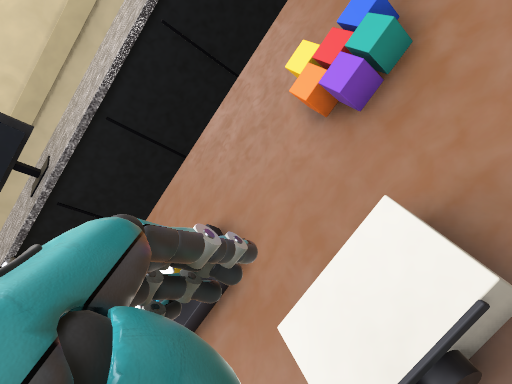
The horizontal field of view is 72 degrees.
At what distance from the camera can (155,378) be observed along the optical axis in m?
0.052

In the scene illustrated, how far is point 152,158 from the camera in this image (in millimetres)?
2458

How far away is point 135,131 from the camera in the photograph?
2309 millimetres

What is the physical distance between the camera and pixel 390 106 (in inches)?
18.78

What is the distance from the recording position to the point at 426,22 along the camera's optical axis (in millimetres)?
484

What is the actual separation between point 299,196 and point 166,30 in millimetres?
1922

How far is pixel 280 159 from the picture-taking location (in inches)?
24.01

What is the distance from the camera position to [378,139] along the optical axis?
47.2 cm

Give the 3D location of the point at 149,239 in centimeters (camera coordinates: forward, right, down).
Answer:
(9.0, -2.7, 1.2)

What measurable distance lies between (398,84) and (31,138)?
4.745 metres

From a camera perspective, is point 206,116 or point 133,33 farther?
point 206,116

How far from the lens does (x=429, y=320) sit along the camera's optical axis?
0.272m

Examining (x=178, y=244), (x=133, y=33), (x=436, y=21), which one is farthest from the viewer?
(x=133, y=33)

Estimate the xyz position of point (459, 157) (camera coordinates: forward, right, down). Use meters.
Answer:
(0.383, 0.220, -0.037)

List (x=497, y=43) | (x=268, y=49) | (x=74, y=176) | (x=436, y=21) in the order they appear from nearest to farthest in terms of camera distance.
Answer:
(x=497, y=43) → (x=436, y=21) → (x=268, y=49) → (x=74, y=176)

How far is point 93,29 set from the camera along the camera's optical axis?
3.939 m

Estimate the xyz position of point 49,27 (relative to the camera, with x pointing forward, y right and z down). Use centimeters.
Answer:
(377.3, -219.4, -174.8)

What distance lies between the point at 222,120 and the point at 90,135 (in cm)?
170.4

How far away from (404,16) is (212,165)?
452 millimetres

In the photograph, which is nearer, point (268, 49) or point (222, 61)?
point (268, 49)

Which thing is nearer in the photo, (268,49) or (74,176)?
(268,49)

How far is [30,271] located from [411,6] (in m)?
0.598

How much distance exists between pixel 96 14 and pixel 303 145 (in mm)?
4207
